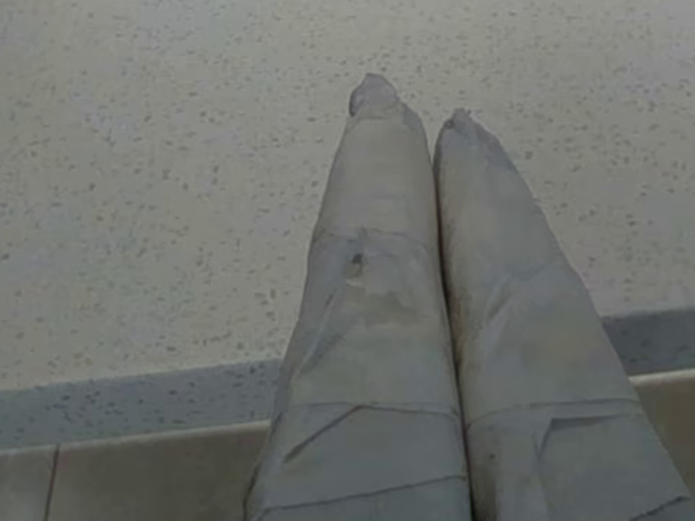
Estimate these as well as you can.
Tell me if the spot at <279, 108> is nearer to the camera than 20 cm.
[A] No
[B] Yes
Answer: [A]
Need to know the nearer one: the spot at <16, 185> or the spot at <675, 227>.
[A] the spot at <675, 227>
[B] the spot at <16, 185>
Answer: [A]
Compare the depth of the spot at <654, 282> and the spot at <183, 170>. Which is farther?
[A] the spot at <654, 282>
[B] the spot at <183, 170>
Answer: [B]
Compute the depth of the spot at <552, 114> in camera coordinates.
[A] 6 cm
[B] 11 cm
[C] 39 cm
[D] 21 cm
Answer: [C]
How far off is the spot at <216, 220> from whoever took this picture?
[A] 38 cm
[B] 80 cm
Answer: [A]
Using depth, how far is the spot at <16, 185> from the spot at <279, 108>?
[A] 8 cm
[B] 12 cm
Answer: [B]
